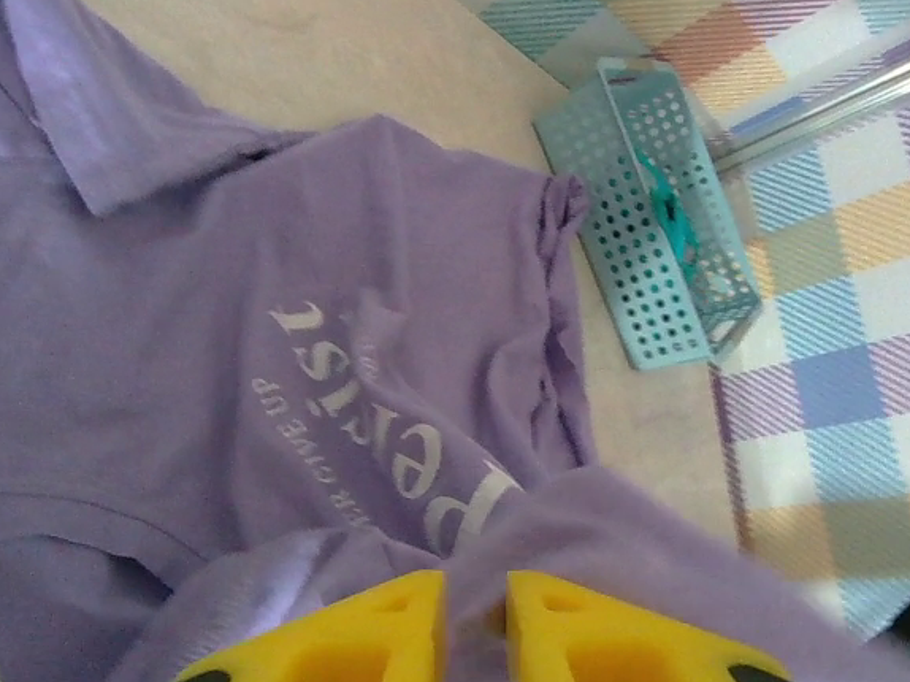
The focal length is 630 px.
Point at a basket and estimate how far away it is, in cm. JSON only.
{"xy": [679, 310], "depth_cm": 56.7}
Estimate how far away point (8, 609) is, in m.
0.223
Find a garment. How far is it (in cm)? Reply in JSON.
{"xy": [249, 333], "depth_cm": 30.8}
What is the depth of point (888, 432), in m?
0.696
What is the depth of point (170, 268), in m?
0.286
